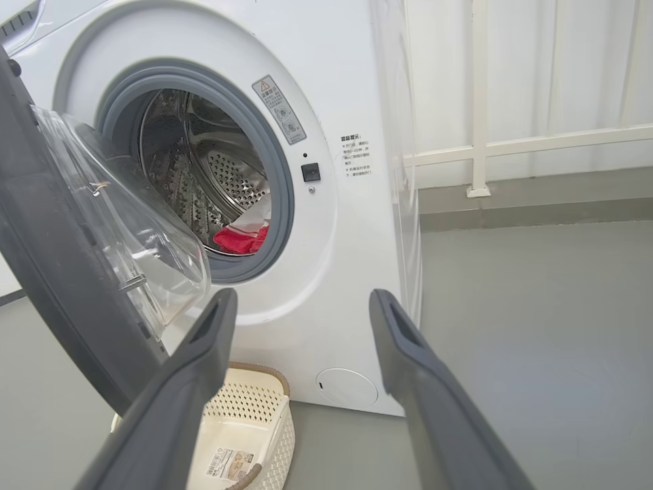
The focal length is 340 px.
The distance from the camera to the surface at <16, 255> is 15.2 centimetres.
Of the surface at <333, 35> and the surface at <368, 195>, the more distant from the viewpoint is the surface at <368, 195>.
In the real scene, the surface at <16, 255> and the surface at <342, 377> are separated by 47.1 centimetres, point to point.
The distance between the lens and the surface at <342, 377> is 53.2 centimetres.
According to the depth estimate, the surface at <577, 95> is 95.7 centimetres from the camera.
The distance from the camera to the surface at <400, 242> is 41.5 centimetres.
